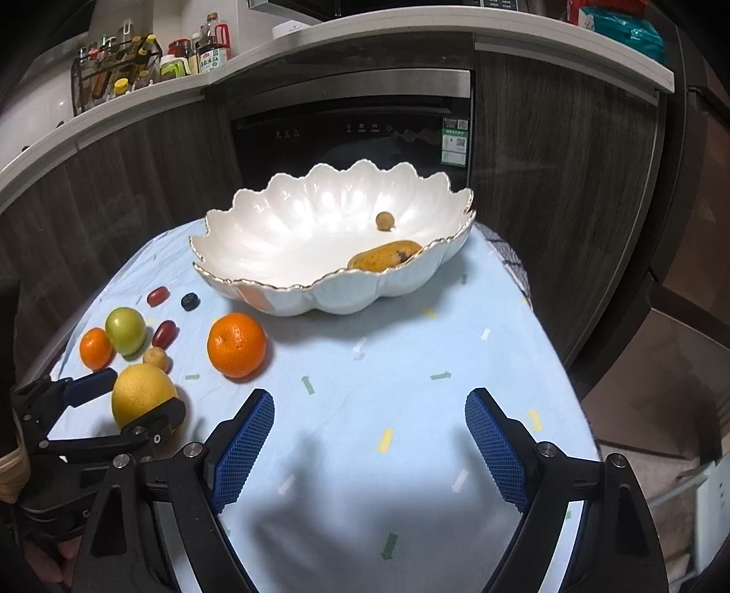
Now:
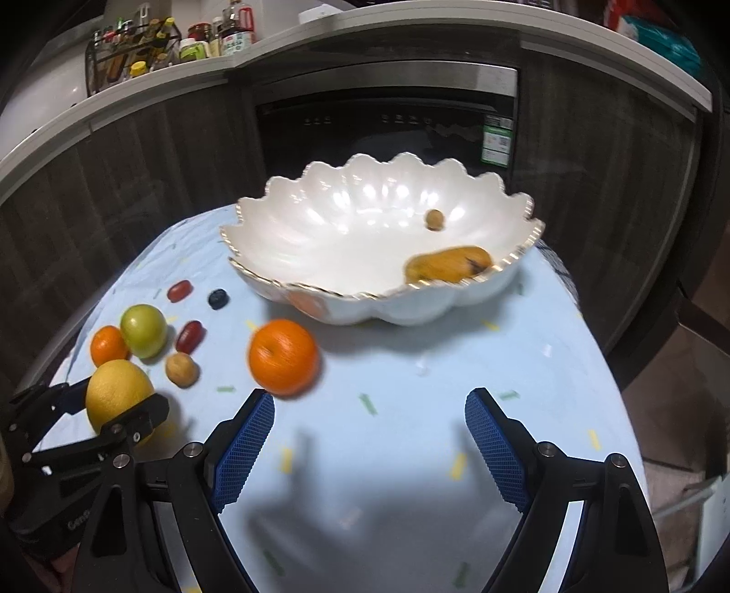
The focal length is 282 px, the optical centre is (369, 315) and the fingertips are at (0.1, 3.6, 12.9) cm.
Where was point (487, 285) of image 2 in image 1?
[408, 272]
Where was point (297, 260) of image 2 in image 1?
[259, 265]
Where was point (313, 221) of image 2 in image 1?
[276, 229]
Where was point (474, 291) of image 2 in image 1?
[395, 279]
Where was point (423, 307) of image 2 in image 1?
[345, 294]
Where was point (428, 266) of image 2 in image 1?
[364, 261]
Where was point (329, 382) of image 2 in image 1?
[277, 367]
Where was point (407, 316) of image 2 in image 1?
[335, 304]
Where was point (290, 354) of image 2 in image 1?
[240, 341]
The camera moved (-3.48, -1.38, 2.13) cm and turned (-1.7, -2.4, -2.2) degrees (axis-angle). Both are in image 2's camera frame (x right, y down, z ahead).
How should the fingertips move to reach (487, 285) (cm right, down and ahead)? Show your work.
Same point in image 1: (408, 272)
Lens distortion: too large to triangulate
Depth by eye ~ 16.2 cm
Right of the camera ~ 7.2 cm
Down from the camera ~ -1.8 cm
From the fingertips = (right, down, depth) - fingertips = (7.2, -1.8, 16.2) - (0.1, 3.6, 12.9) = (7.1, -5.4, 3.3) cm
Between the fingers? no
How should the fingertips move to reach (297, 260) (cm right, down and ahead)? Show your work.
Same point in image 1: (259, 265)
Lens distortion: too large to triangulate
Depth by eye ~ 26.6 cm
Right of the camera ~ -7.0 cm
Down from the camera ~ -5.3 cm
From the fingertips = (right, down, depth) - fingertips = (-7.0, -5.3, 26.6) - (0.1, 3.6, 12.9) = (-7.1, -8.9, 13.7) cm
Between the fingers? no
